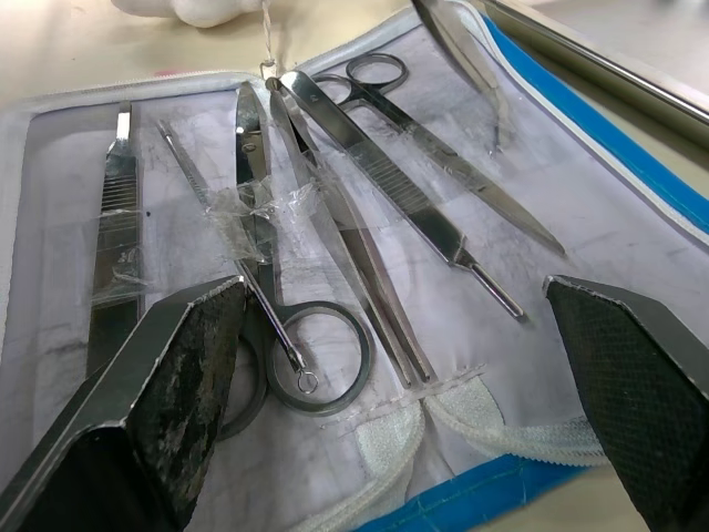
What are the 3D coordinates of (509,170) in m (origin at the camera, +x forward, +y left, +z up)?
(0.131, -0.047, 0.028)

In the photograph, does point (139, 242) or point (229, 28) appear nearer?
point (139, 242)

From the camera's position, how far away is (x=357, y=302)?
104 mm

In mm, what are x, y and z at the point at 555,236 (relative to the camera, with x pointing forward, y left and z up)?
(115, -54, 7)

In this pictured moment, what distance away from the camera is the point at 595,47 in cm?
17.0

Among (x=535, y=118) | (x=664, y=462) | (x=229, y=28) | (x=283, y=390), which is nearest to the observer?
(x=664, y=462)

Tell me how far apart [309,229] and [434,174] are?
0.043 metres

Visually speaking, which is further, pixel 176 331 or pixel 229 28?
pixel 229 28

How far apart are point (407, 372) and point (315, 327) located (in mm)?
24

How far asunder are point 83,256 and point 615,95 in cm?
19.1

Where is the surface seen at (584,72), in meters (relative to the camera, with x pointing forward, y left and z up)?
(0.174, -0.095, 0.077)

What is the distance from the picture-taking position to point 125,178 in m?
0.128

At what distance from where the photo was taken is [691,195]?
0.384 feet

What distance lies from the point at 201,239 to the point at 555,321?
9.1 cm

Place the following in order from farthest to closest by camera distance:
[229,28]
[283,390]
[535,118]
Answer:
1. [229,28]
2. [535,118]
3. [283,390]

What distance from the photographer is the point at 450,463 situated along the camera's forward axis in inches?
3.30

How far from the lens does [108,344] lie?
0.310 feet

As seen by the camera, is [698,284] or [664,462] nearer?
[664,462]

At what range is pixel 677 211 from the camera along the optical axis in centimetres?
11.5

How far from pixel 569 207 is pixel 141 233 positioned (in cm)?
11.8

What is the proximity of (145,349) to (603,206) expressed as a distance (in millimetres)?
119

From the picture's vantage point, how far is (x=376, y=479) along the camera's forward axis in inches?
3.20

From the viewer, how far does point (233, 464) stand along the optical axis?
82 mm
